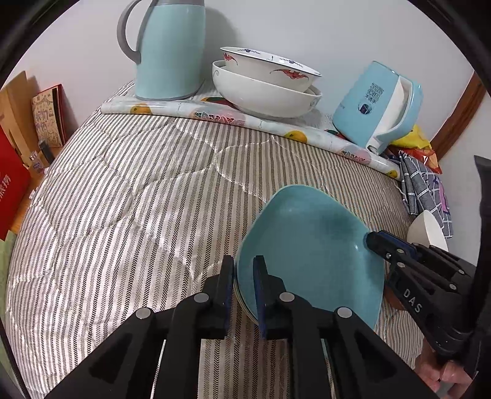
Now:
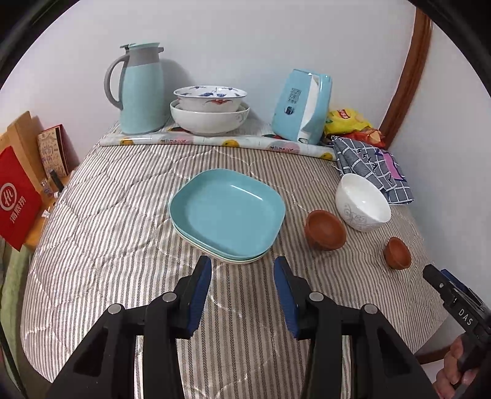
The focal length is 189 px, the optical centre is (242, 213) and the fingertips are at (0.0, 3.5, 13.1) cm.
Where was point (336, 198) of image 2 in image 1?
[408, 236]
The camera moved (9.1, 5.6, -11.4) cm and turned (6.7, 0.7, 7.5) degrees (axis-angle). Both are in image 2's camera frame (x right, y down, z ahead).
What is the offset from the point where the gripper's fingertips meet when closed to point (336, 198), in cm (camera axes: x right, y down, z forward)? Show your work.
Match in image 1: (408, 236)
Lens distortion: too large to triangulate
Estimated depth ≈ 30.7 cm
Right of the camera ≈ 16.8 cm
Down from the camera ≈ -2.6 cm
Offset = (right, down, depth) - fingertips = (16.8, -2.6, 30.7) - (0.0, 3.5, 13.1) = (16.8, -6.1, 17.6) cm
If I closed now, would that point be between the fingertips? no
